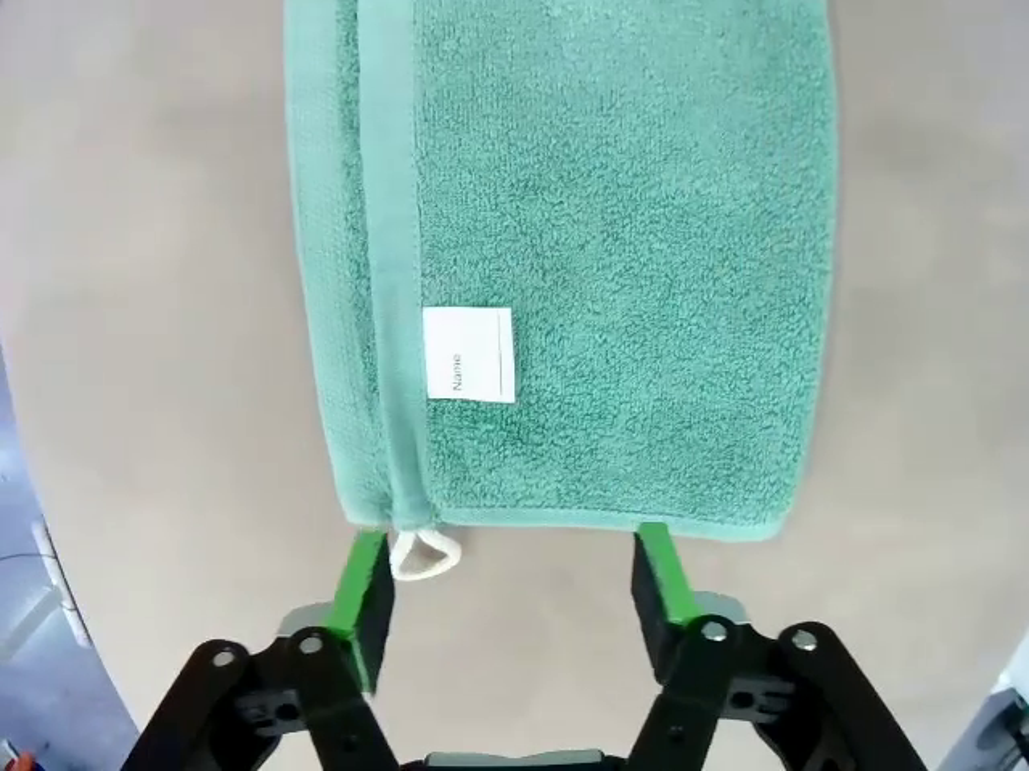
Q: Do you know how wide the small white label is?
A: 3.0 cm
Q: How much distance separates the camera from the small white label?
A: 19.8 cm
